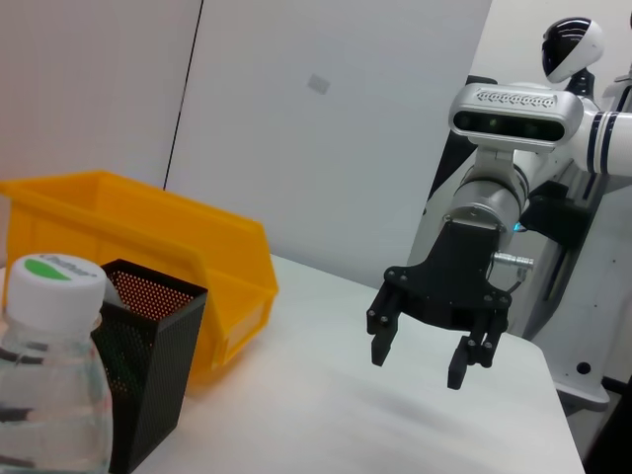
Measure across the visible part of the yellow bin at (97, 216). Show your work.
Physical size ~ 24.1 cm
Edge pixels: (32, 179), (261, 327)
Size in pixels = sqrt((261 - 32)**2 + (327 - 179)**2) = 273 px
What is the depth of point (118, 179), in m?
0.609
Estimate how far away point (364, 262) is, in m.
0.923
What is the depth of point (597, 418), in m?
1.968
